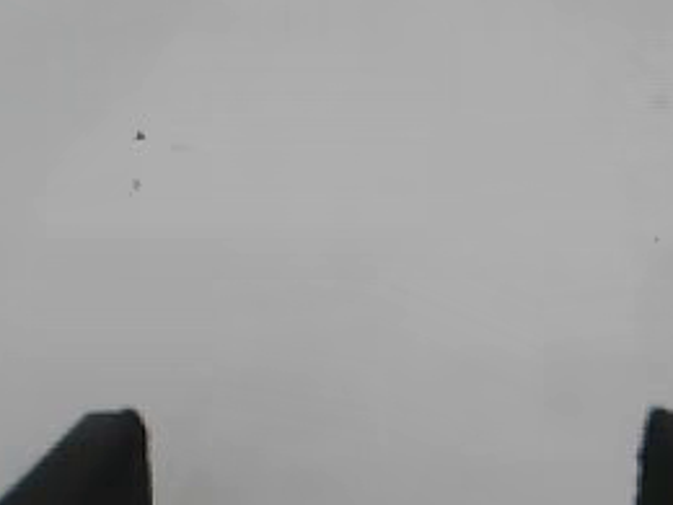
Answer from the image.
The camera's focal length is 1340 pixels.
Looking at the spot at pixel [661, 34] and the spot at pixel [317, 407], what sits nearer the lens is the spot at pixel [317, 407].
As the crow flies, the spot at pixel [317, 407] to the spot at pixel [200, 99] is 12.0 centimeters.
The scene depth at the spot at pixel [596, 374] is 37.8 centimeters.
The spot at pixel [596, 374] and the spot at pixel [656, 275] are 3.9 centimeters apart.
The spot at pixel [495, 464] sits 36.4 centimeters from the camera.
Measured from the camera, the spot at pixel [656, 275] is 39.5 centimeters away.
